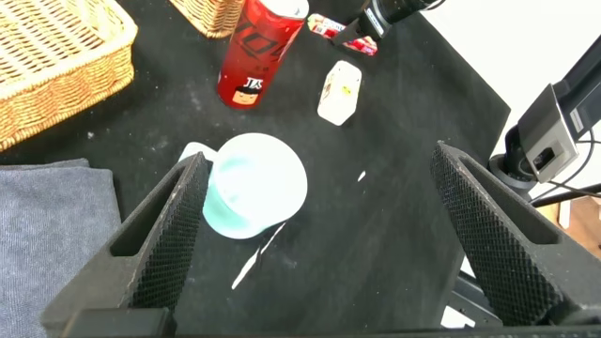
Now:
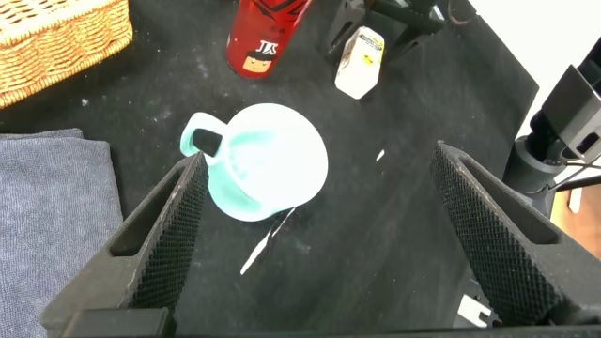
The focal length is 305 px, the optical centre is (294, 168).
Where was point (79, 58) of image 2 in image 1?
[86, 97]
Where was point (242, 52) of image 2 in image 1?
[231, 87]
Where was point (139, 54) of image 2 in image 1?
[139, 91]
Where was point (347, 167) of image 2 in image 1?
[331, 188]
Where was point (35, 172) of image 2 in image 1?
[47, 198]
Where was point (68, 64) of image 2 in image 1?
[76, 102]
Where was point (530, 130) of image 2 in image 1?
[503, 149]
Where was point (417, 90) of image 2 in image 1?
[394, 115]
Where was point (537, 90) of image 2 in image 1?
[509, 112]
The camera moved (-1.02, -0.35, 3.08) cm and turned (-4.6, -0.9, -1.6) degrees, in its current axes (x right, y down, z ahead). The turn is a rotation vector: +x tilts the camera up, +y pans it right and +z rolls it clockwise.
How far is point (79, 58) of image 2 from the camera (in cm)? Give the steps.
Match in image 1: (86, 97)
Lens distortion: small
Corrected for the turn = (86, 97) rotated by (4.6, 0.9, 1.6) degrees = (91, 66)
Parallax in x = 91 - 79 = 12 px
Pixels from centre = 91 - 294 = -203 px
Depth = (focal length · move right - pixels from centre · move ahead) / parallax = (305 · (-1.02) - (-203) · 3.08) / 12 = (-311.1 - (-625.24)) / 12 = 314.14 / 12 = 26.2 cm
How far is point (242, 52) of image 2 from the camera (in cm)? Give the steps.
Match in image 1: (231, 87)
Lens distortion: small
Corrected for the turn = (231, 87) rotated by (4.6, 0.9, 1.6) degrees = (237, 59)
Parallax in y = 59 - 52 = 7 px, too small to triangulate
Estimated depth ≈ 30.5 cm
